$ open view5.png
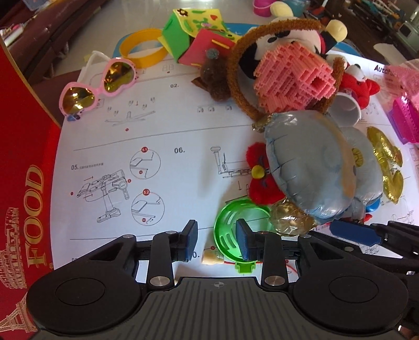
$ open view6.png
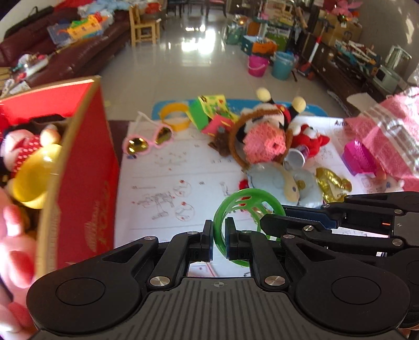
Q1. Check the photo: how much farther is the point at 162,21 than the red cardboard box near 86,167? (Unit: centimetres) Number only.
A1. 203.8

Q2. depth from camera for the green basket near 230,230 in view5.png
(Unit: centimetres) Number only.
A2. 18.0

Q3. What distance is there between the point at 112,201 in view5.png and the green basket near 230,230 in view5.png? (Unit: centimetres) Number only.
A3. 12.6

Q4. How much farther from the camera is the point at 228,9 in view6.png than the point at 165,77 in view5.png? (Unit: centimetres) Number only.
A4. 333.7

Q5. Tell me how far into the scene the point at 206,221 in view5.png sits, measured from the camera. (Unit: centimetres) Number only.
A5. 19.0

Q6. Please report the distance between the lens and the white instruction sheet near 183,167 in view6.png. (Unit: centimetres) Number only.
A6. 40.5

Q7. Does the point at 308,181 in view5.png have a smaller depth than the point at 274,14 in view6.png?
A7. yes

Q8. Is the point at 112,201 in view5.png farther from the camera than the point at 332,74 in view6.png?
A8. no

